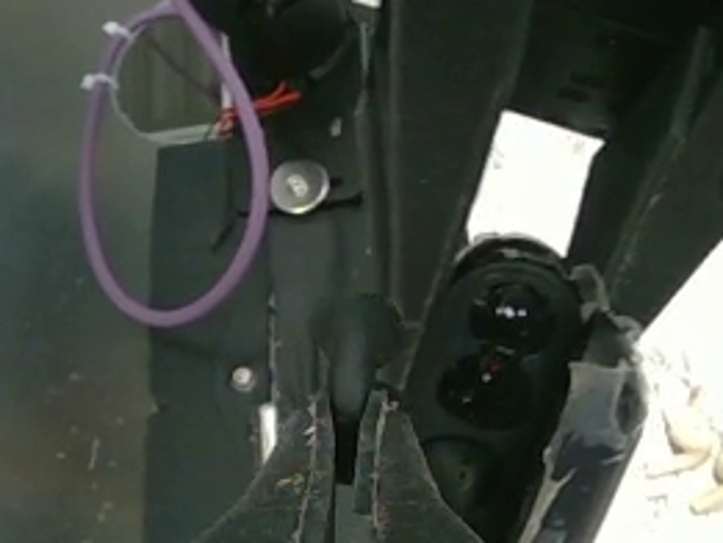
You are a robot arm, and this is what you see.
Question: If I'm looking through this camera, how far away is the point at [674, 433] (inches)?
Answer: Approximately 17.9 in.

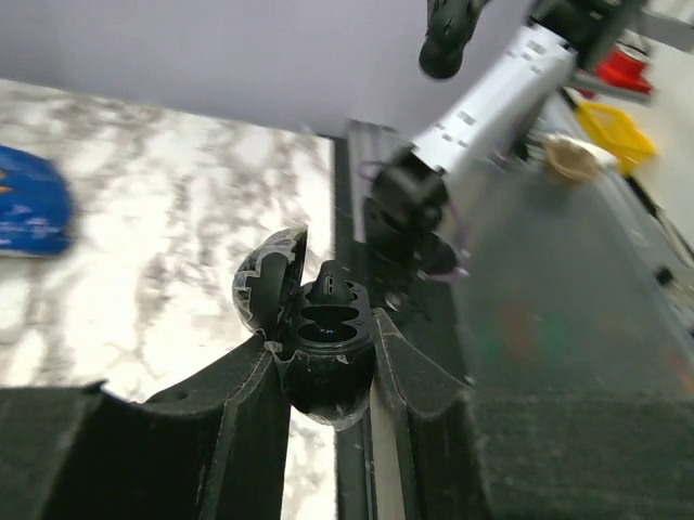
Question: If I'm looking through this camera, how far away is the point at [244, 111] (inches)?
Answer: Approximately 29.0 in.

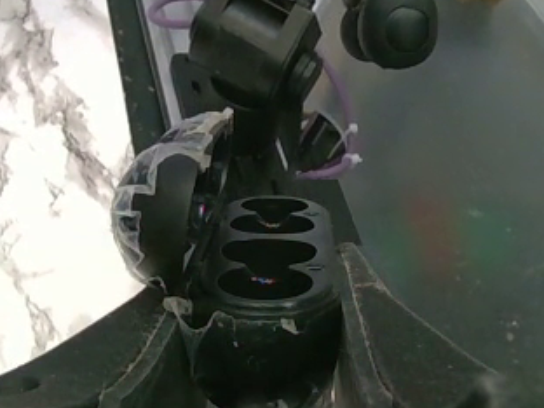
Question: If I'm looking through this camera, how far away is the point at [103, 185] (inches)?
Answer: Approximately 19.7 in.

